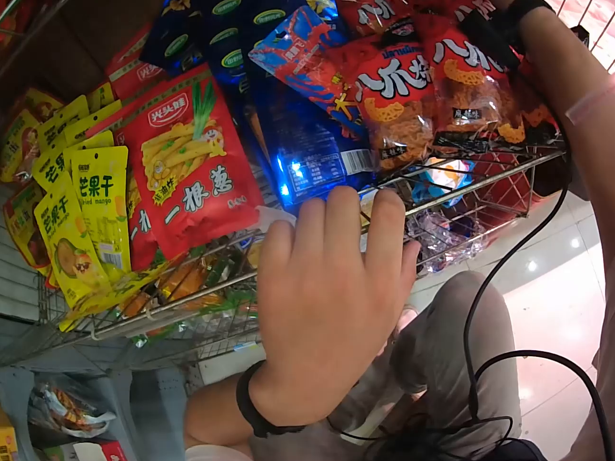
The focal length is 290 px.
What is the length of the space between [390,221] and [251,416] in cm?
17.6

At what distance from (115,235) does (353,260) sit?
0.32 meters

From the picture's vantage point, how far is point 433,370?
398mm

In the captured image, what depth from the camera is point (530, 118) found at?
20.4 centimetres

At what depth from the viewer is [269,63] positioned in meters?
0.26

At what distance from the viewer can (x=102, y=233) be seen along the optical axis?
319 mm

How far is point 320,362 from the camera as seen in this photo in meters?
0.16

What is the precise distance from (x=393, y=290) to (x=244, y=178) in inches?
8.74

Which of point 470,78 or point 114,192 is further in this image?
point 114,192

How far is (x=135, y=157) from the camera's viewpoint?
1.027 feet

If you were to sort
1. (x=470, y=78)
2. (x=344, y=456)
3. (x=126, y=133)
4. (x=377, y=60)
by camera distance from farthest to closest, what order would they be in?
1. (x=344, y=456)
2. (x=126, y=133)
3. (x=377, y=60)
4. (x=470, y=78)

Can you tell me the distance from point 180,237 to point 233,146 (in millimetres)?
119

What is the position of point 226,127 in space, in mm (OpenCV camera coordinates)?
(-99, -121, 326)

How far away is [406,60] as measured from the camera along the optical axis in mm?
242

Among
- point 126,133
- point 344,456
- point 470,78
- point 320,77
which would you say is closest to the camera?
point 470,78

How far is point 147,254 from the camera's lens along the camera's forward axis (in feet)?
1.07

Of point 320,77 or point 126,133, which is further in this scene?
point 126,133

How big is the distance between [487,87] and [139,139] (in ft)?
1.30

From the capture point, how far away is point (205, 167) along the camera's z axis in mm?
311

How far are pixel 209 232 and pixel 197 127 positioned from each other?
124 mm

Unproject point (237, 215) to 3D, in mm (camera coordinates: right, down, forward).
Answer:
(-77, -17, 318)

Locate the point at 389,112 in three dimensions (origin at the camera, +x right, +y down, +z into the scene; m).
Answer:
(0.074, -0.110, 0.248)

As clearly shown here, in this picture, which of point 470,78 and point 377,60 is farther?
point 377,60
